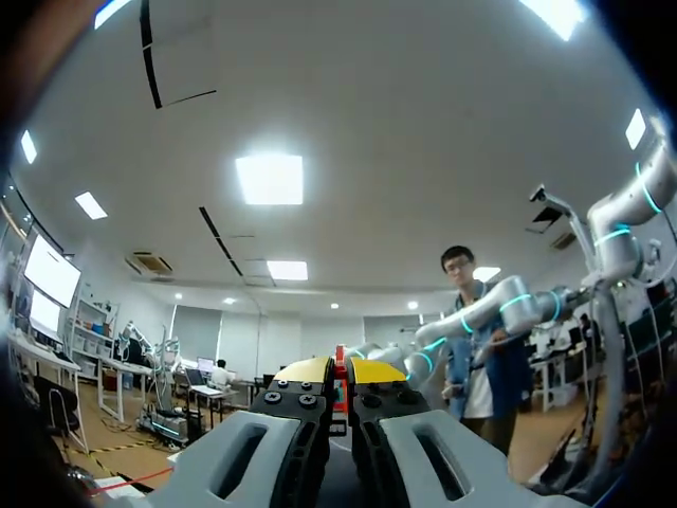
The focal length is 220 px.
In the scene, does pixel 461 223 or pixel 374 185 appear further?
pixel 461 223

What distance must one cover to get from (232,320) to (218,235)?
337.0cm

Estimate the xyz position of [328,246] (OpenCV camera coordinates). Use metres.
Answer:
(-0.194, -0.202, 2.891)

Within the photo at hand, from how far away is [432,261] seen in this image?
3395 millimetres

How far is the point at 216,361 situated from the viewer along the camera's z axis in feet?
14.850

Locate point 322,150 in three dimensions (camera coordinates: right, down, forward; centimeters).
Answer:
(-17.1, -89.0, 163.9)

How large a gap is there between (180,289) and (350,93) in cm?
481.1

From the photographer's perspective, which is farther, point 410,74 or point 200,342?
point 200,342

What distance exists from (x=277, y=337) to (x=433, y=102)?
527.4 centimetres

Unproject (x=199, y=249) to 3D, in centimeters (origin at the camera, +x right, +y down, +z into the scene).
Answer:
(-208.2, -18.1, 275.9)

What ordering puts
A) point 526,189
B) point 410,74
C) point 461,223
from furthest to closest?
point 461,223
point 526,189
point 410,74

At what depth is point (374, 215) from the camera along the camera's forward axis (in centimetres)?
238.6

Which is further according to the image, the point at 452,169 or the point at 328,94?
the point at 452,169

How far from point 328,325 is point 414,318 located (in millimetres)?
2187

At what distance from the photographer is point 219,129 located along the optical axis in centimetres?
132.7

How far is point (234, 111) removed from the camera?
3.989ft

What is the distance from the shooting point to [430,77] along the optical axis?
102.1 cm

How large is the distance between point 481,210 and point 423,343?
213.7cm

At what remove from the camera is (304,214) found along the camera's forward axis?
2.333 m

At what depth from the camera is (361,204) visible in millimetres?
2227

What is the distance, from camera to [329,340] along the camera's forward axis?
5.054m

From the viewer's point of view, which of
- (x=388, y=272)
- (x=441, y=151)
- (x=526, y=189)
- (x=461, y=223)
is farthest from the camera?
(x=388, y=272)

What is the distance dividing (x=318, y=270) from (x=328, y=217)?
1.282 metres
